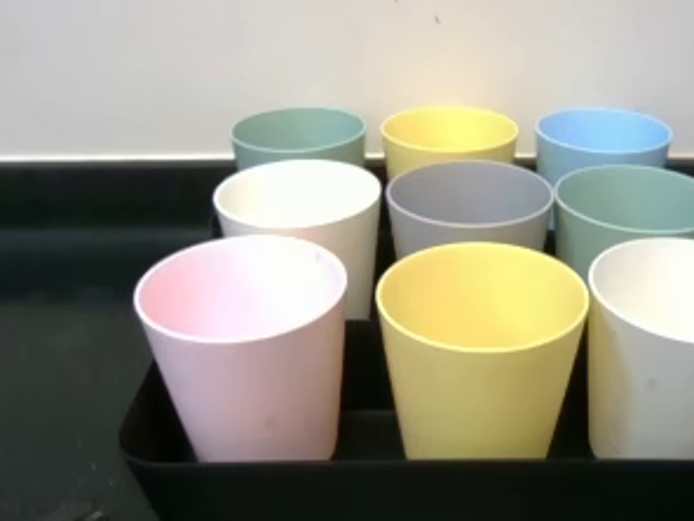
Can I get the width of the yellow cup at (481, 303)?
around 62 millimetres
